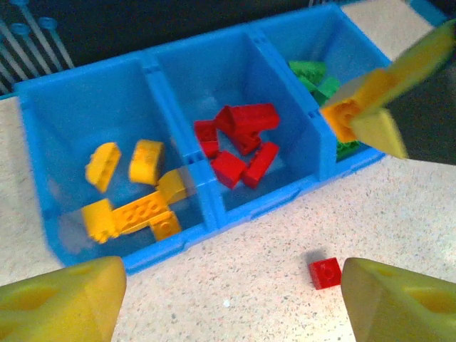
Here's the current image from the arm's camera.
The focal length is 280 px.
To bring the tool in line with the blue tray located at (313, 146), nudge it right.
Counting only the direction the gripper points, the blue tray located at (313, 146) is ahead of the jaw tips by 24.4 centimetres.
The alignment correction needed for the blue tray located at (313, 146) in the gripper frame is 9.7 centimetres right and 5.2 centimetres down.
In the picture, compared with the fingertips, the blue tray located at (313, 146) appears higher.
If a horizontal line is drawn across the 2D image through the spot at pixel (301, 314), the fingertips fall above it.
